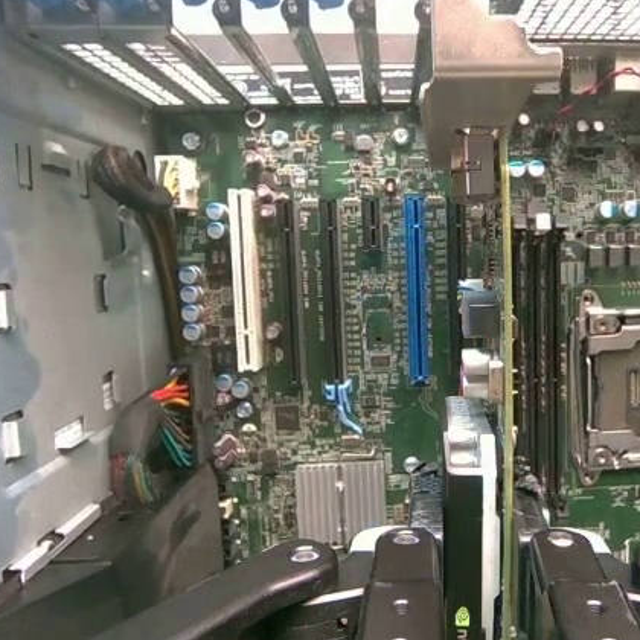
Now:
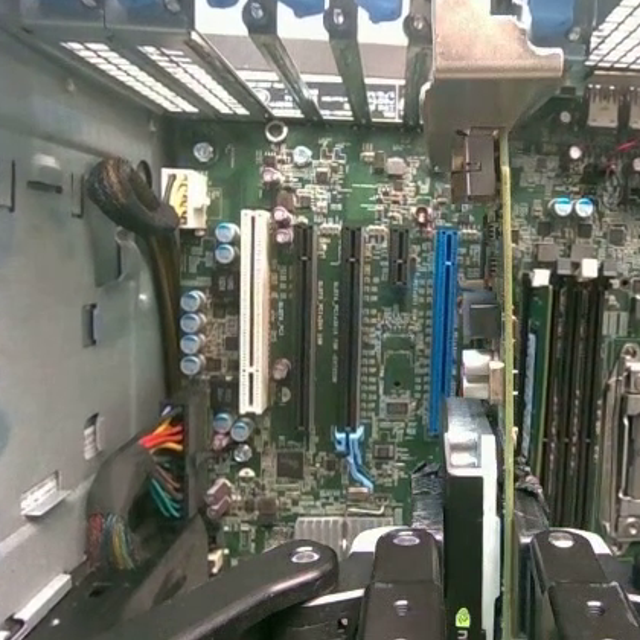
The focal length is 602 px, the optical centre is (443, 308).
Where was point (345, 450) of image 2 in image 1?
[335, 399]
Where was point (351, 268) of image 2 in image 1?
[329, 236]
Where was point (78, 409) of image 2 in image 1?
[96, 364]
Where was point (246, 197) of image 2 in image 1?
[231, 178]
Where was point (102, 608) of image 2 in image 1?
[129, 527]
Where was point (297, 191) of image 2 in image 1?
[277, 170]
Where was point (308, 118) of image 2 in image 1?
[282, 104]
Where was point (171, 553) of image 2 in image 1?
[185, 489]
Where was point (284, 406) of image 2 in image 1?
[278, 365]
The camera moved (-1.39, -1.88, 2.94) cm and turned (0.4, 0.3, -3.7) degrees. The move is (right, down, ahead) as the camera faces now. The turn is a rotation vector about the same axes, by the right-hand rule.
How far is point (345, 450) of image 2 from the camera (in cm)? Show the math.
Match in image 1: (335, 399)
Lens distortion: small
Corrected for the turn = (335, 399) rotated by (-0.4, -0.3, 3.7) degrees = (326, 396)
Shift in y = 396 − 450 = -54 px
Pixels from centre = 396 − 308 = 88 px
Depth = (focal length × move down − pixels from centre × move ahead) / shift = (602 × (-1.88) − 88 × 2.94) / (-54) = (-1131.76 − 258.72) / (-54) = -1390.48 / (-54) = 25.7 cm
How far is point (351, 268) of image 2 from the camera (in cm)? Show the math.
Match in image 1: (329, 236)
Lens distortion: small
Corrected for the turn = (329, 236) rotated by (-0.4, -0.3, 3.7) degrees = (331, 233)
Shift in y = 233 − 268 = -35 px
Pixels from centre = 233 − 308 = -75 px
Depth = (focal length × move down − pixels from centre × move ahead) / shift = (602 × (-1.88) − (-75) × 2.94) / (-35) = (-1131.76 − (-220.5)) / (-35) = -911.26 / (-35) = 26.0 cm
